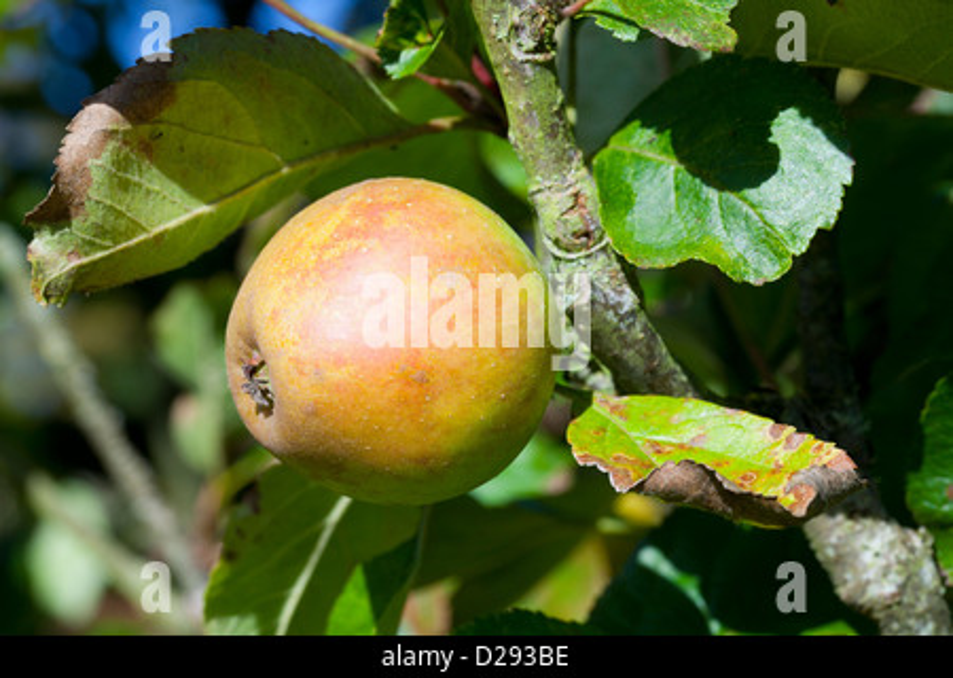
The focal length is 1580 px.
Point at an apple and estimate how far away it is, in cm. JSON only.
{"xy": [392, 344], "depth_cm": 28.3}
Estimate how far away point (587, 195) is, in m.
0.30
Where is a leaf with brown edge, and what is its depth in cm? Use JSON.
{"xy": [195, 155], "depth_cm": 32.0}
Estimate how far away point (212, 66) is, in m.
0.32
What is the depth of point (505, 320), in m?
0.29
